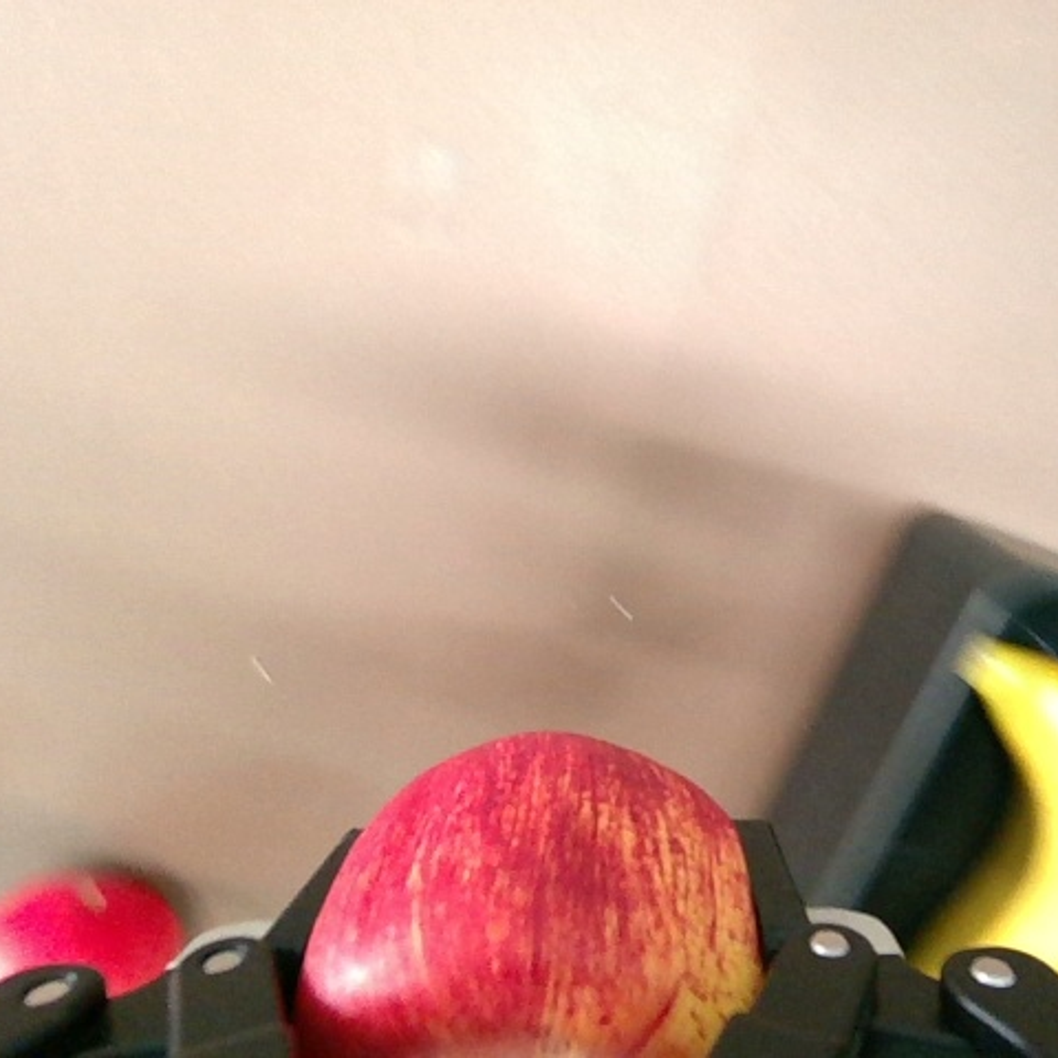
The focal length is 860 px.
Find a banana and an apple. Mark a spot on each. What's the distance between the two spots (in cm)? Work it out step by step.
Banana: at (1050, 887), depth ≈ 31.2 cm
Apple: at (545, 898), depth ≈ 10.2 cm
Gap across the image ≈ 18.9 cm
Depth gap = 31.2 − 10.2 = 21.0 cm
Total distance = √(gap across the image² + depth gap²) = √(18.9² + 21.0²) = 28.3 cm
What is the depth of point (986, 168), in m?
0.274
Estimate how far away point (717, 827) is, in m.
0.128
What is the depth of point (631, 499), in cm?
31.2
